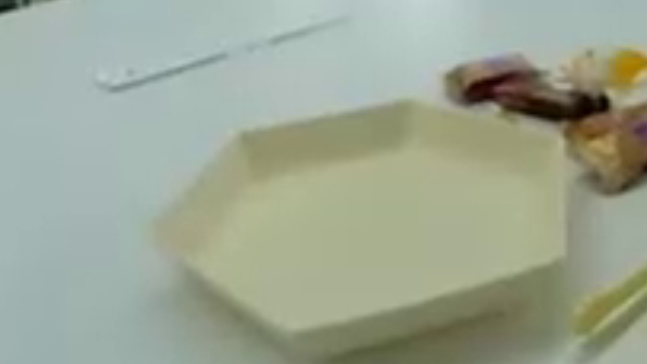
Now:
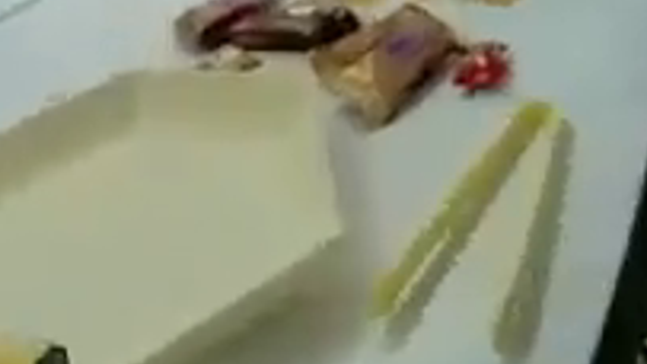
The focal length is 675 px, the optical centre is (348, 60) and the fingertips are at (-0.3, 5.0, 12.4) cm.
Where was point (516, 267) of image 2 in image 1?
out of view
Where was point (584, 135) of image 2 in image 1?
out of view
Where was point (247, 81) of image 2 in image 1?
[505, 129]
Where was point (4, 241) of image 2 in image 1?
[271, 211]
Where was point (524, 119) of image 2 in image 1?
out of view
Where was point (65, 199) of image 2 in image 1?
[326, 191]
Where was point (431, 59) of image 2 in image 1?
out of view
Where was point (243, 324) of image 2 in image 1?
[462, 314]
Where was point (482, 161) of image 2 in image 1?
out of view
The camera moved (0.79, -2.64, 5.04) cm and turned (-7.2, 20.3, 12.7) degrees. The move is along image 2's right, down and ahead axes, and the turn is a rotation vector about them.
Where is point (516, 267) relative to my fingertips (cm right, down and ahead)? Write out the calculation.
Same point in image 1: out of view, so can't triangulate
Depth by eye ≈ 24.5 cm
Right of the camera ≈ 6.4 cm
Down from the camera ≈ 7.9 cm
Offset = (right, down, depth) - fingertips = (6.4, 7.9, 24.5) - (-0.3, 5.0, 12.4) = (6.7, 2.9, 12.1) cm
Would the fingertips close on that exact spot? no
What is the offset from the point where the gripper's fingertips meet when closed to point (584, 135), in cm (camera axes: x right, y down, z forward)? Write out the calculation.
Same point in image 1: out of view, so can't triangulate
Depth by eye ≈ 30.7 cm
Right of the camera ≈ 11.3 cm
Down from the camera ≈ 3.6 cm
Offset = (right, down, depth) - fingertips = (11.3, 3.6, 30.7) - (-0.3, 5.0, 12.4) = (11.6, -1.4, 18.3) cm
Would the fingertips close on that exact spot? no
